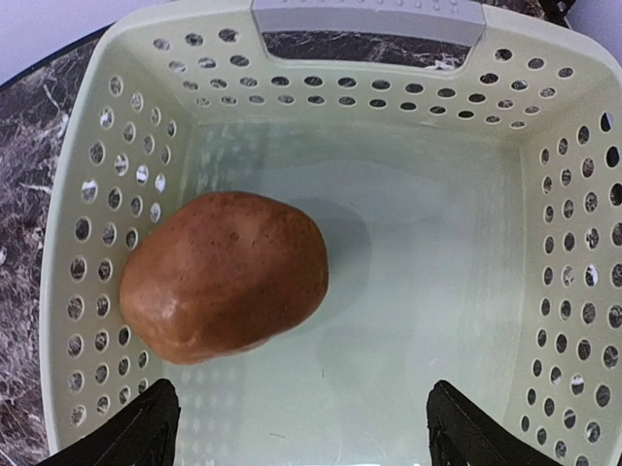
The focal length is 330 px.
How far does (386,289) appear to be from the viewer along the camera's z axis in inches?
6.12

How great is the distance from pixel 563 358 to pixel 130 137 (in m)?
0.210

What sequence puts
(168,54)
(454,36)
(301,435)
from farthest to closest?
(301,435), (168,54), (454,36)

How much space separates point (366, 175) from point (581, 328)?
12.4 cm

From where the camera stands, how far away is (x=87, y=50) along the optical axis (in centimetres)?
20.4

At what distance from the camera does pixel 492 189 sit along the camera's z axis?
0.154 metres

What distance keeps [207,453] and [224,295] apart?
0.117 metres

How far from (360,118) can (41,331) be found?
169mm

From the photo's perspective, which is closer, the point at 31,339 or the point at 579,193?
the point at 579,193

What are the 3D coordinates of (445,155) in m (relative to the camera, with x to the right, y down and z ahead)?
(0.074, -0.040, 0.159)

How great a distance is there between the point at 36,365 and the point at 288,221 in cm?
22.3

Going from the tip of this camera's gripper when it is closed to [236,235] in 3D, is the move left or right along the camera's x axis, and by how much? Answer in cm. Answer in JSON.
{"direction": "left", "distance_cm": 2.3}

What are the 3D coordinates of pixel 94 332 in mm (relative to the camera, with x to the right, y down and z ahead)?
(-83, 40, 112)

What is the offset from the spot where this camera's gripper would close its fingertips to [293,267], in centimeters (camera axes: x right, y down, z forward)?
(-0.3, -4.0, 2.5)

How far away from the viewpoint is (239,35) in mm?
109

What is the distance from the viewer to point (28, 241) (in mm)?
189

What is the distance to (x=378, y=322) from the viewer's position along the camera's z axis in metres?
0.154

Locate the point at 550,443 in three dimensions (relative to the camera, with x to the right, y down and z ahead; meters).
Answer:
(0.108, 0.091, 0.097)

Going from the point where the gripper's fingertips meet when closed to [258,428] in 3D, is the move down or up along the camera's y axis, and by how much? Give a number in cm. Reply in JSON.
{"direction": "down", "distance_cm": 5.1}

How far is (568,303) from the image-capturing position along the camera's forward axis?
4.31 inches

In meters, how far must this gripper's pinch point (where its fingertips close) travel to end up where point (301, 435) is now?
0.078

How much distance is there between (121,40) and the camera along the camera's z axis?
0.341ft

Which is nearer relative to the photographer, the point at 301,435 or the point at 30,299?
the point at 301,435

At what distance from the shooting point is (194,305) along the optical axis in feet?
0.346

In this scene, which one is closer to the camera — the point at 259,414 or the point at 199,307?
the point at 199,307

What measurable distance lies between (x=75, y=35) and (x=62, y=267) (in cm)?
26.4

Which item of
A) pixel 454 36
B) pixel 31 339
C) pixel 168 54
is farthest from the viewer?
pixel 31 339
